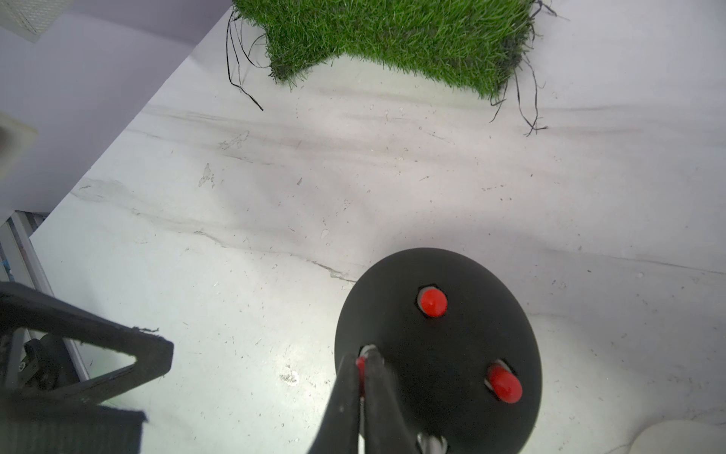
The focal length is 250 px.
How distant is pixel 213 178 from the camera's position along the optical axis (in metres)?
0.314

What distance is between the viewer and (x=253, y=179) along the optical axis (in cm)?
30.0

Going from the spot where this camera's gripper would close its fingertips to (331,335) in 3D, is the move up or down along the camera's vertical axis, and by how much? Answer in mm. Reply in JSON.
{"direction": "down", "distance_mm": 48}

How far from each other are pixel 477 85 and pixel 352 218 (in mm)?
170

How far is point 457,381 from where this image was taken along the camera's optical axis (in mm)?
107

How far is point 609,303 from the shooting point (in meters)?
0.197

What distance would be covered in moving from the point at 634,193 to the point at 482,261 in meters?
0.132

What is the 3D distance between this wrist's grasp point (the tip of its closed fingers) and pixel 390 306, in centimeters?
3.6

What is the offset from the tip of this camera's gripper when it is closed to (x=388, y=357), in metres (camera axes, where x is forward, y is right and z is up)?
(0.021, 0.013, -0.007)

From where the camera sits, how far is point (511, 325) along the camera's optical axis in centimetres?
12.2

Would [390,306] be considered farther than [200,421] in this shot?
No

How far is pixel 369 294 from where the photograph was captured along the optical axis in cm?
13.8

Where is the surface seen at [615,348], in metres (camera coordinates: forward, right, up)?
(0.190, 0.192, -0.089)

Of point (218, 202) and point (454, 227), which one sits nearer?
point (454, 227)

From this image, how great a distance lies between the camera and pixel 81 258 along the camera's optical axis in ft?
1.087

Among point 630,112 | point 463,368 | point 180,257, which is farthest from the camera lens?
point 180,257

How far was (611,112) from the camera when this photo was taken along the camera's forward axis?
0.229m

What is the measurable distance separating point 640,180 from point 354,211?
0.246m

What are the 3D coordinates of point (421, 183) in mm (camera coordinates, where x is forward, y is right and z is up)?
(253, 63, 35)

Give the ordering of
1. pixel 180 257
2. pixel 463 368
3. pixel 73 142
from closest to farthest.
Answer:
pixel 463 368, pixel 180 257, pixel 73 142

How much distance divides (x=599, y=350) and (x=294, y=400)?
0.251 metres

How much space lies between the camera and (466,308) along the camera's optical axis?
12.1 cm

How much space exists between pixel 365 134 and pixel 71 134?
0.445m

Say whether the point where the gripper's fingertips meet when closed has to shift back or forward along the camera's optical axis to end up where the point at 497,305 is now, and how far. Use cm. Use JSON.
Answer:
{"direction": "forward", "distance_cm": 3.0}

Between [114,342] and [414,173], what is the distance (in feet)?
0.794

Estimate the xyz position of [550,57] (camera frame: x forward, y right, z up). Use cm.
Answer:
(25.4, 19.2, 15.3)

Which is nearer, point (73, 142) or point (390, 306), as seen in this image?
point (390, 306)
